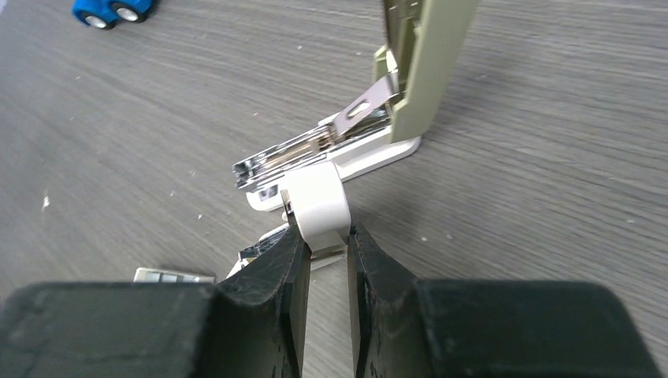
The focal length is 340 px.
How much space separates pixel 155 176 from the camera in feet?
0.841

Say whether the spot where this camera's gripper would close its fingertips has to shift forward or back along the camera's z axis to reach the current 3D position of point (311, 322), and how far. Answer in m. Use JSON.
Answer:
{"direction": "forward", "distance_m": 0.030}

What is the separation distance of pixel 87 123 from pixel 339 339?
306 mm

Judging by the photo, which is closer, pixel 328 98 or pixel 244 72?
pixel 328 98

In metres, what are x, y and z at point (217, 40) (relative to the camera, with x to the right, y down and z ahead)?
(-0.091, -0.115, 0.261)

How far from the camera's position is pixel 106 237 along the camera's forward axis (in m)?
0.265

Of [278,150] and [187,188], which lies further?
[187,188]

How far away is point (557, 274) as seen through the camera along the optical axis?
139mm

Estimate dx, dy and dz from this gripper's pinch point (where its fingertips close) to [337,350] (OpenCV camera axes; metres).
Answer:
(0.004, 0.064, 0.020)

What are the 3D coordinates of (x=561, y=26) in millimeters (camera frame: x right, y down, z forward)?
(106, -78, 159)

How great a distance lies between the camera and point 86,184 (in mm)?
292

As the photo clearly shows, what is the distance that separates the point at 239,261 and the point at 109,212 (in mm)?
145

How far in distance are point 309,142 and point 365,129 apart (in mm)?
34

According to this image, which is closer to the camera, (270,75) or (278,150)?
(278,150)

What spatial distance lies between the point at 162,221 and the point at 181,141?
0.198 ft

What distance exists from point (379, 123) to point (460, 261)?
0.239ft

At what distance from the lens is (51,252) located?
0.957 feet

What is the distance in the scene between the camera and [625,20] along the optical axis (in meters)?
0.149

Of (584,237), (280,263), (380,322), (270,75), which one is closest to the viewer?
(380,322)

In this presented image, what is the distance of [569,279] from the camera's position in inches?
5.54

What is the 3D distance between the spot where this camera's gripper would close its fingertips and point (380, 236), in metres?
0.036

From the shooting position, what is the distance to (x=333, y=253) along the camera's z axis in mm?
135

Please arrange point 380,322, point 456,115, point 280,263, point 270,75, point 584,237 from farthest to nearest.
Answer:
point 270,75 → point 456,115 → point 584,237 → point 280,263 → point 380,322

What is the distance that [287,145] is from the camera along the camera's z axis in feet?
0.592

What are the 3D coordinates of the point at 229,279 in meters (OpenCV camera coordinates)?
(-0.026, 0.022, 0.083)

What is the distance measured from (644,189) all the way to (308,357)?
16.7 centimetres

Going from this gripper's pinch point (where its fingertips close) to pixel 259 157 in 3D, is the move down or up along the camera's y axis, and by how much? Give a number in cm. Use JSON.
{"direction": "up", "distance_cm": 3.5}
